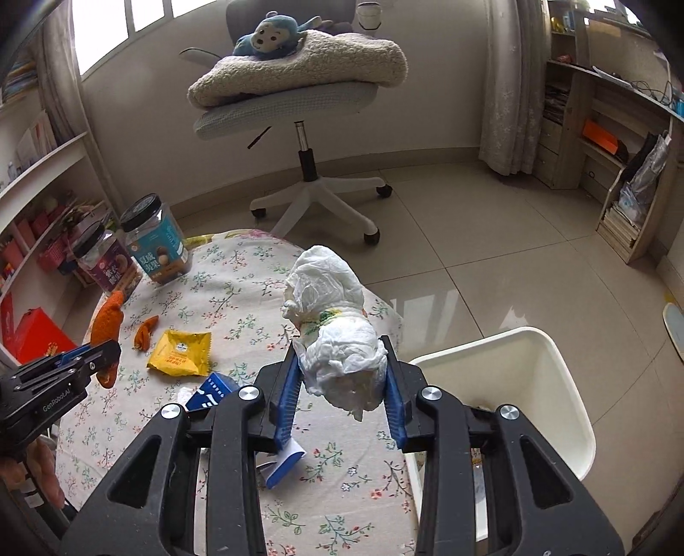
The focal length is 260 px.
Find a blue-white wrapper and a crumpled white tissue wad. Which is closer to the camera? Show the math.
Blue-white wrapper: pixel (213, 390), depth ≈ 24.0 cm
Crumpled white tissue wad: pixel (334, 325), depth ≈ 10.1 cm
Depths: 10.1 < 24.0
Closer to the camera: crumpled white tissue wad
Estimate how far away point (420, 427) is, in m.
0.065
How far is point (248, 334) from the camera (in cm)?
33.9
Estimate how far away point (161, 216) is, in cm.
37.8
